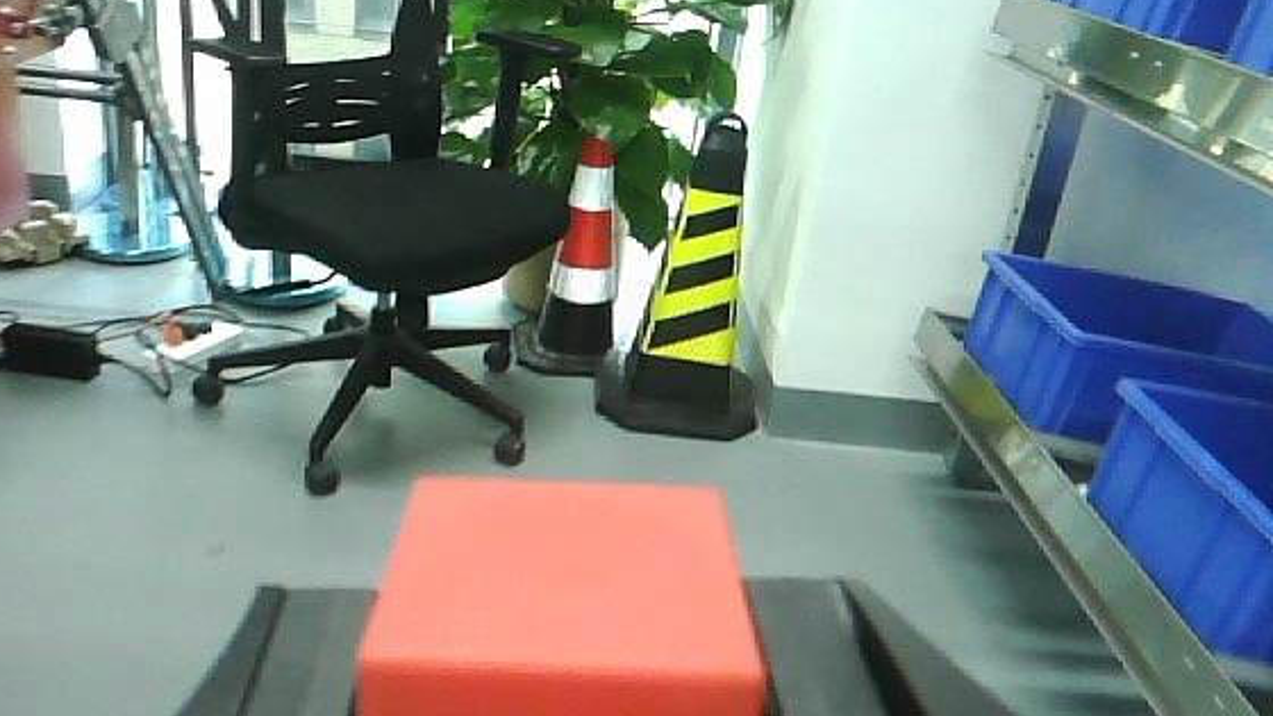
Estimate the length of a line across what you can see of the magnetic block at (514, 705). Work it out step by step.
Actual span ≈ 3.0 cm
Edge pixels: (358, 705), (762, 705)
Span in pixels = 762 − 358 = 404 px
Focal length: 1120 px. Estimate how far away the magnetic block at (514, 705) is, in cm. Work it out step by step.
Depth = focal length × actual span / span in pixels = 1120 × 3.0 / 404 = 8.3 cm
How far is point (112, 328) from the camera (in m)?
2.465
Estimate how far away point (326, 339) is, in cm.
221.3
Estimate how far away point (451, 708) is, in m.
0.082
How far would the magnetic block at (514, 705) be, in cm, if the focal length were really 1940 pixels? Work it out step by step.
Depth = focal length × actual span / span in pixels = 1940 × 3.0 / 404 = 14.4 cm
